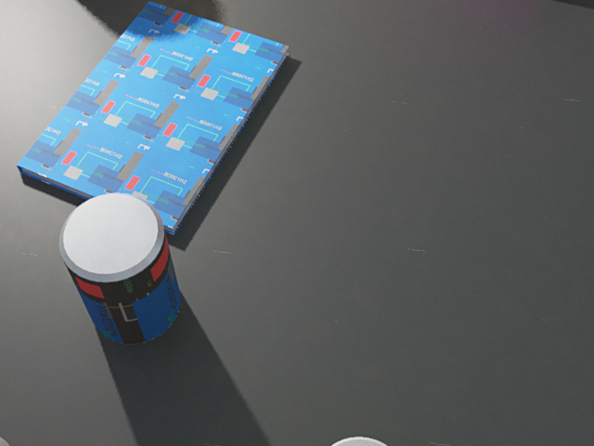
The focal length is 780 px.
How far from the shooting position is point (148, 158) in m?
0.701

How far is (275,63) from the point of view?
76.6cm

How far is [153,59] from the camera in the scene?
0.769 metres

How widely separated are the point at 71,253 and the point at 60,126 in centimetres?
22.8

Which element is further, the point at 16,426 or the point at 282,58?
the point at 282,58

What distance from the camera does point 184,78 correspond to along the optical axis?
2.476ft

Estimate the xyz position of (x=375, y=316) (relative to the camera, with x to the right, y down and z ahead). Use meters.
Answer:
(0.063, 0.075, 0.630)

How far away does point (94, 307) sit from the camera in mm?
565

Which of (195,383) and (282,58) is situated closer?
(195,383)

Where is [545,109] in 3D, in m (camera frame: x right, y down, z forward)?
(0.236, -0.108, 0.752)

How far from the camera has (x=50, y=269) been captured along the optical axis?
650 millimetres

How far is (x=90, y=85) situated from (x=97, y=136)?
0.212 ft

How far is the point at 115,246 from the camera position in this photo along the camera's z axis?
0.535 m

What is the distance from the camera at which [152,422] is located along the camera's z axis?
0.580 meters

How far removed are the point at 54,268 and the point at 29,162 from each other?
0.363 feet

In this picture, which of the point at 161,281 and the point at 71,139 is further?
the point at 71,139

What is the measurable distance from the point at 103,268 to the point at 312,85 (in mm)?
327
